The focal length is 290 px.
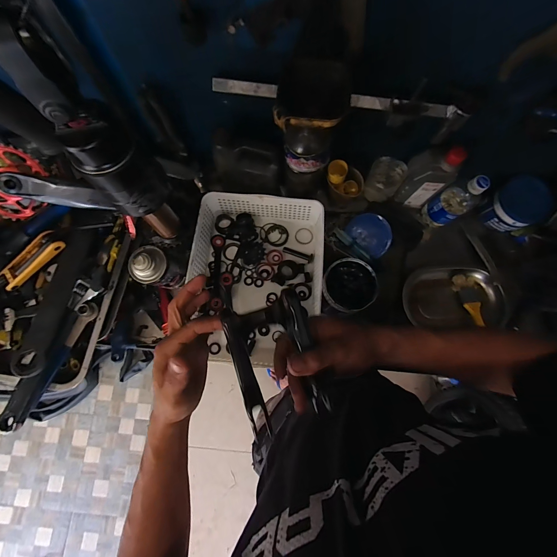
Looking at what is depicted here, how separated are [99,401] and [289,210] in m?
1.359

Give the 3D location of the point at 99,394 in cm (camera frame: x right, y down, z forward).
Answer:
(-85.0, 55.1, 136.1)

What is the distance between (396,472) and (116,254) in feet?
1.859

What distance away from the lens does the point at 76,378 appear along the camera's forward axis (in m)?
0.498

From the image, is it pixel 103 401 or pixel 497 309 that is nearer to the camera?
pixel 497 309

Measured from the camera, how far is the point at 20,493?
1.278m

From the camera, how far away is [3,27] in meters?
0.143

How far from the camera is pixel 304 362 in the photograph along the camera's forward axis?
0.312 m

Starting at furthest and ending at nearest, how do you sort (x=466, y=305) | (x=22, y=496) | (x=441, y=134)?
(x=22, y=496), (x=466, y=305), (x=441, y=134)

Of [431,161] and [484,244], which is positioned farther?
[484,244]

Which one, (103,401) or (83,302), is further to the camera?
(103,401)

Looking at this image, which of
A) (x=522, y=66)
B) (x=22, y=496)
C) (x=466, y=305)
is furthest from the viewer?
(x=22, y=496)

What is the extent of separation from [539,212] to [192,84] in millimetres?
708

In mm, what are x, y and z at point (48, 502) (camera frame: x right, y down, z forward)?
(-1011, 984, 1260)

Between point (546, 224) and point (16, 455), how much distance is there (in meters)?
2.130

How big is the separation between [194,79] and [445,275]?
2.038 ft

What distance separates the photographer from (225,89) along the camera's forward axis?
43.2cm

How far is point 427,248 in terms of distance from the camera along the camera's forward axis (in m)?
0.667

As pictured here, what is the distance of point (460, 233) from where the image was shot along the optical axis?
66.2 centimetres

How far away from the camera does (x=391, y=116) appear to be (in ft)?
1.439

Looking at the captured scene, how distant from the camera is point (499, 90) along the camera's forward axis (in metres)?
0.410

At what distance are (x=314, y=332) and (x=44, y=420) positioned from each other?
1602 mm

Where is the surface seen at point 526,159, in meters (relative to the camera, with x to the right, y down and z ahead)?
(0.443, -0.213, 0.511)
